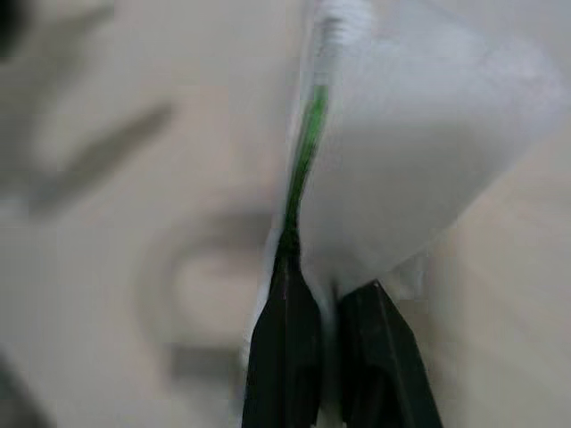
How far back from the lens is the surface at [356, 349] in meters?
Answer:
0.066
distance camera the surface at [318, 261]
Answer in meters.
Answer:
0.070
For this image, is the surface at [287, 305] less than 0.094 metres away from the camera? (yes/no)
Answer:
yes
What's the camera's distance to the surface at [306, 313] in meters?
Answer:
0.066
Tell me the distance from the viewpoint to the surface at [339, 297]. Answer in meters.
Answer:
0.071
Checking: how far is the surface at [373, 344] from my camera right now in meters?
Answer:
0.065
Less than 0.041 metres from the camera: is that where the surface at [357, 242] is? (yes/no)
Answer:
no
